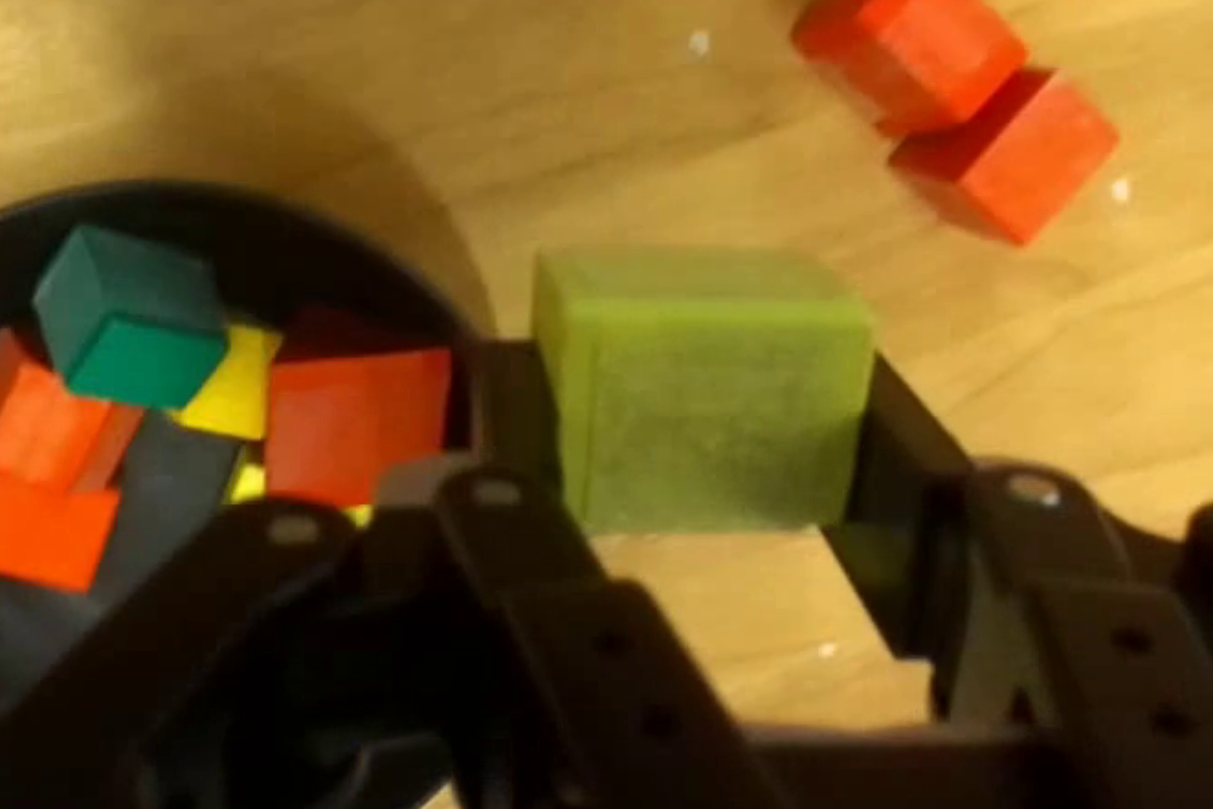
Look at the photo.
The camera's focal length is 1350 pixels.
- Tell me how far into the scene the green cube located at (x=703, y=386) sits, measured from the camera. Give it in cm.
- 15 cm
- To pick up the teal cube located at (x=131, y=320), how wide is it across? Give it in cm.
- 5 cm
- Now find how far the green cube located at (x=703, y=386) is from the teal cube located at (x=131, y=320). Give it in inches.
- 6 in
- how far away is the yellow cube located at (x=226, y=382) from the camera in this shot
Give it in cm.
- 31 cm
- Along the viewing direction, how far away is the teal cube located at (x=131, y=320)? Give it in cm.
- 28 cm
